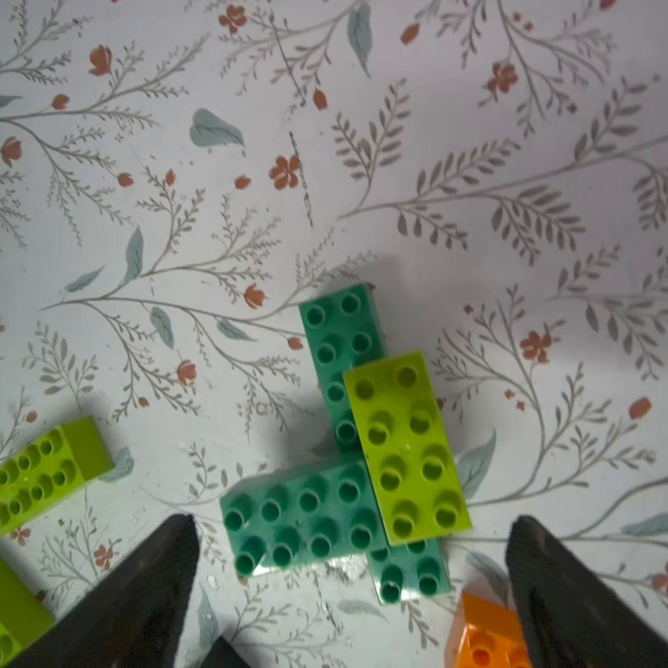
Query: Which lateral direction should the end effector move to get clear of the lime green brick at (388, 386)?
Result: Left.
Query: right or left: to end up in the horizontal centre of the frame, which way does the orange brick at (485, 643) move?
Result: Left.
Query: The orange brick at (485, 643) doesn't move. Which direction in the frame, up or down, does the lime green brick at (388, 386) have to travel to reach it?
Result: Down.
